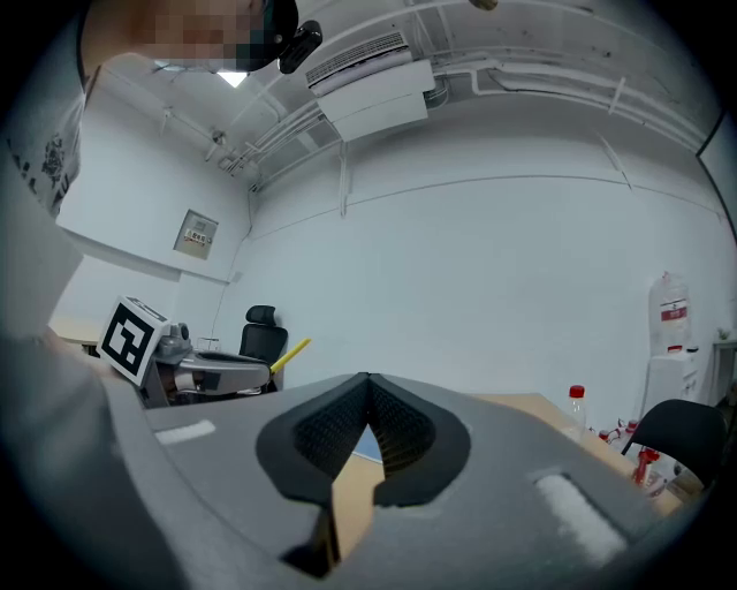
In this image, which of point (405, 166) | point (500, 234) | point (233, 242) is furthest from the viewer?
point (233, 242)

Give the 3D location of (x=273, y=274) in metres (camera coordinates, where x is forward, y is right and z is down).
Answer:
(1.652, -0.991, -0.150)

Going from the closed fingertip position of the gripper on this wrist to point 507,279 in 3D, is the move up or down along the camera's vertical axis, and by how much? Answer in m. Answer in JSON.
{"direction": "up", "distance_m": 0.107}

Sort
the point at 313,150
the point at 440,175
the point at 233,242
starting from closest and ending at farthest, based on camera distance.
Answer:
the point at 440,175
the point at 313,150
the point at 233,242

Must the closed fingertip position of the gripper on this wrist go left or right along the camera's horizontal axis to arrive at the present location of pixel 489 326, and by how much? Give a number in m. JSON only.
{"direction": "right", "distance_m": 0.635}

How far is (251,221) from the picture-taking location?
2173mm

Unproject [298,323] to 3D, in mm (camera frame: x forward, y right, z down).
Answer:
(1366, -588, 279)

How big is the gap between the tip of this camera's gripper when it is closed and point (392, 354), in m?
0.961

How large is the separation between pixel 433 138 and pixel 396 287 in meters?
1.367

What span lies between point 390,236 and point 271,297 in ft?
4.211

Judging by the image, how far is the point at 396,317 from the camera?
3.387 ft

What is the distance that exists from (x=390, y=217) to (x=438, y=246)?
412 millimetres

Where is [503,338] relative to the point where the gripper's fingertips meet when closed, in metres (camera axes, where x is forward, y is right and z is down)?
(0.652, 0.699, 0.200)

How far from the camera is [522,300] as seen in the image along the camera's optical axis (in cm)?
75.1

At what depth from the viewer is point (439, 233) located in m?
1.023

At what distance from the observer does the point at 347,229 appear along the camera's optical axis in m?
1.348

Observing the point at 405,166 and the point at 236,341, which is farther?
the point at 236,341

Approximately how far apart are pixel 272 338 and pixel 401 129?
2.341 m

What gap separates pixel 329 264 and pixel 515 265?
4.089 ft

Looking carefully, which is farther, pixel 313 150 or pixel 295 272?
pixel 313 150

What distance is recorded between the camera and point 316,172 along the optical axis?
173.7 cm

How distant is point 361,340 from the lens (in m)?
1.100

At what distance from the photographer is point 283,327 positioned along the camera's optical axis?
1.435m

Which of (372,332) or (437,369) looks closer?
(437,369)

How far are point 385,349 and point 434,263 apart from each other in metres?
0.599

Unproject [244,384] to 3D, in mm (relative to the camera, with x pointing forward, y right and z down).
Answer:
(155, -139, 105)

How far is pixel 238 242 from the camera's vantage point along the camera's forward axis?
203.9cm
